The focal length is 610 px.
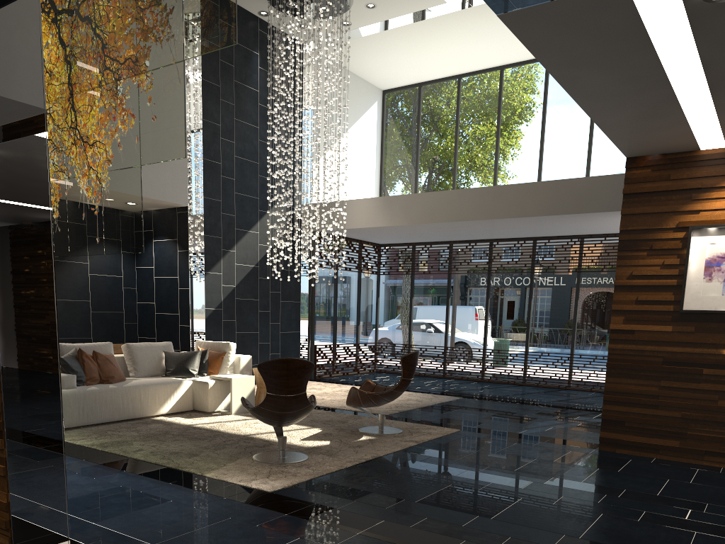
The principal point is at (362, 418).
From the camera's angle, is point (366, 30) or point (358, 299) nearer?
point (366, 30)

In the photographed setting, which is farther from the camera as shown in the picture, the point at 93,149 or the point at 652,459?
the point at 652,459

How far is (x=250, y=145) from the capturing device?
9.98 metres

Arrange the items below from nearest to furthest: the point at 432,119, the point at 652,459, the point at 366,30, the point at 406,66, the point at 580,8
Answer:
the point at 580,8 → the point at 652,459 → the point at 366,30 → the point at 406,66 → the point at 432,119

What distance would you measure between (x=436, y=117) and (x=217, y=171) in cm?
516

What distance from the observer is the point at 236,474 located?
4817 mm

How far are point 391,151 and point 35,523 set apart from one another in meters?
11.7

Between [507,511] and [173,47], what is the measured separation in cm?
365

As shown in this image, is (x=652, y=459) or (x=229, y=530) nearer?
(x=229, y=530)

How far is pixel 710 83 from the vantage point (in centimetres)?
389

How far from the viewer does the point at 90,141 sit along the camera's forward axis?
4366mm

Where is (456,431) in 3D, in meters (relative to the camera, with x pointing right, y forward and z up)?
(1.07, 6.95, -0.14)

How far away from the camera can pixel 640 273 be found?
5755 millimetres

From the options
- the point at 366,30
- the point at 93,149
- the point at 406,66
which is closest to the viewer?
the point at 93,149

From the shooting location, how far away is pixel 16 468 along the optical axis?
315 cm

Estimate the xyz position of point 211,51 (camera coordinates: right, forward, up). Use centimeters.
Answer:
(-89, 361, 217)

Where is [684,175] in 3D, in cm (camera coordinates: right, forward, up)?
(288, 546, 217)

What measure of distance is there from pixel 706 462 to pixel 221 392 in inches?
213

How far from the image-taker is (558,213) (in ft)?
29.4

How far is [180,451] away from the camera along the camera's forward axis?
5.55 m

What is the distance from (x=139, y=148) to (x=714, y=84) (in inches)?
148

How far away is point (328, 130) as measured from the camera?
11.6 m

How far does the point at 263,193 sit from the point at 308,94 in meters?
1.71
